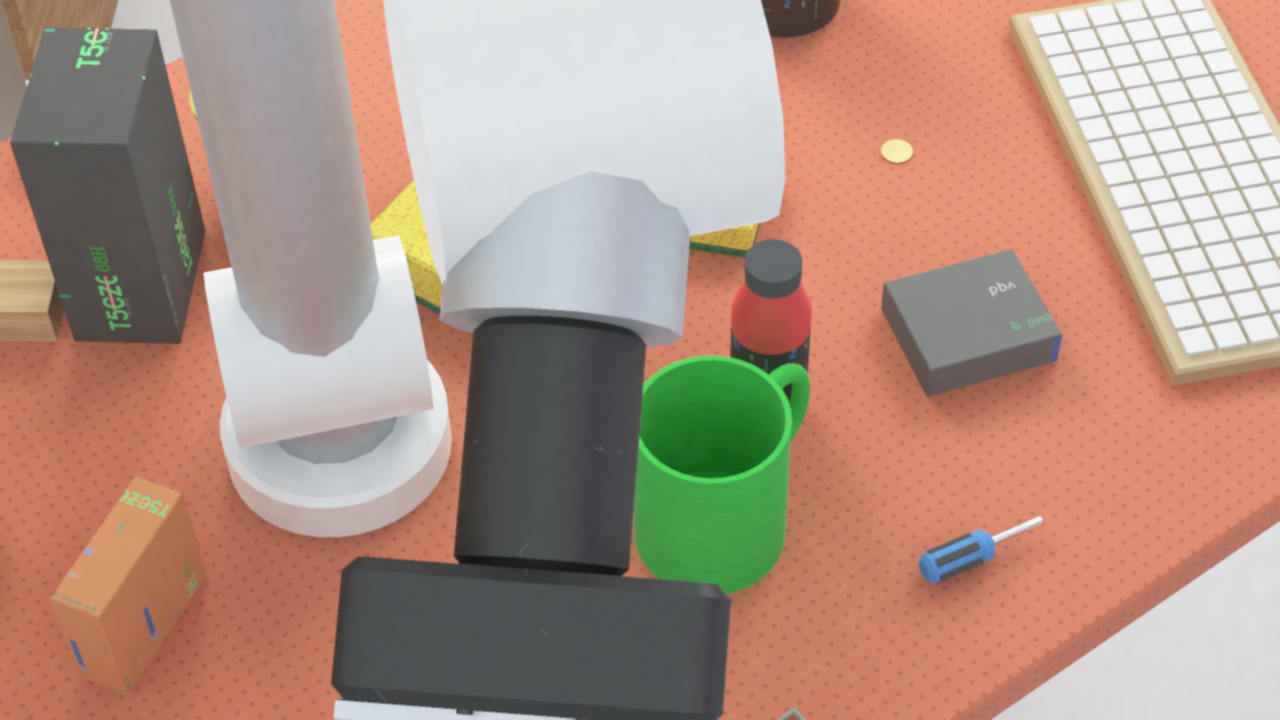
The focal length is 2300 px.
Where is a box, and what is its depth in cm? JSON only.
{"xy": [129, 585], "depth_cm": 114.2}
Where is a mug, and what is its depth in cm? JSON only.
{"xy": [716, 440], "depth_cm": 123.5}
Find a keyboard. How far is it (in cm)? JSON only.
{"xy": [1171, 170], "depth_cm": 137.6}
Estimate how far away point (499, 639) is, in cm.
64.5
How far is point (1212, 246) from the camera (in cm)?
133.7
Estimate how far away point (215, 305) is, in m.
1.160
